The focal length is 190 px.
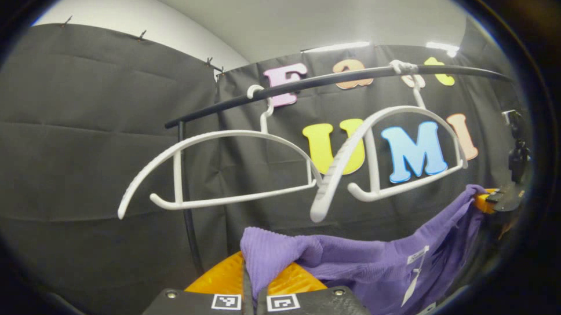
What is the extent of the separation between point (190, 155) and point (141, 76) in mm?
605

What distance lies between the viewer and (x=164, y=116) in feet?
2.735

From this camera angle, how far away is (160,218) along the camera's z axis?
694 mm

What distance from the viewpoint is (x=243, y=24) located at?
1.784m

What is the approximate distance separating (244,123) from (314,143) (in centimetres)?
45.5

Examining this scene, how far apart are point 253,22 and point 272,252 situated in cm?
265.9

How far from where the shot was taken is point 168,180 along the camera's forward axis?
79.0cm

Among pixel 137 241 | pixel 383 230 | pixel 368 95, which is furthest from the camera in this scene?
pixel 368 95

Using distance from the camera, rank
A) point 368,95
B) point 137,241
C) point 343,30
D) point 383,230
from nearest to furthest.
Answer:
point 137,241, point 383,230, point 368,95, point 343,30

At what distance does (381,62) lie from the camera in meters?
0.889

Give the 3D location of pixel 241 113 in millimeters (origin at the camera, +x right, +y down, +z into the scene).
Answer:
(-244, -321, 1126)

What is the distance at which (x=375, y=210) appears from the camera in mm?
763

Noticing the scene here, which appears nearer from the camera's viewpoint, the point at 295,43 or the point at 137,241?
the point at 137,241

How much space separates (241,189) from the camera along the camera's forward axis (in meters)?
1.030

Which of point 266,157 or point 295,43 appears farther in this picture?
point 295,43

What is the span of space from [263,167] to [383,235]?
75.9cm

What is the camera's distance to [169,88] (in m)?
0.884

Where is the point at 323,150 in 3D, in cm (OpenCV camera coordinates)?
(22.4, -3.8, 94.9)

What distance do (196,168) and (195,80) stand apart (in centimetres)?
71.5

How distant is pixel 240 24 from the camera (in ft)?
5.831

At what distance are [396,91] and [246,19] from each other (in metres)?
2.064

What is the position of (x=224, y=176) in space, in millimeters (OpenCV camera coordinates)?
(-337, 133, 1081)

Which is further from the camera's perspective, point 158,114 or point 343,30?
point 343,30
